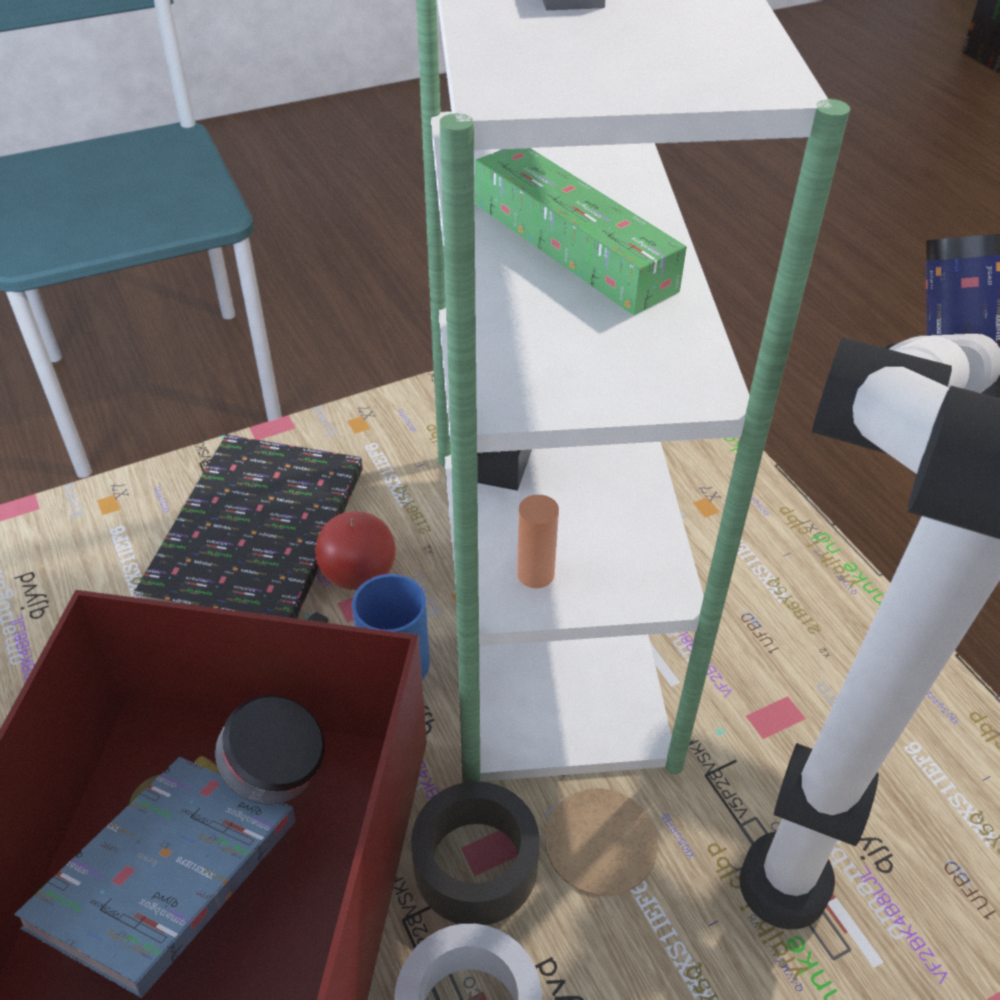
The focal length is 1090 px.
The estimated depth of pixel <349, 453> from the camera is 51.2 inches.
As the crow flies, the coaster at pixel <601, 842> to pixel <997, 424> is 24.6 inches.
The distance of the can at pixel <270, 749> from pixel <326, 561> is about 10.5 inches.
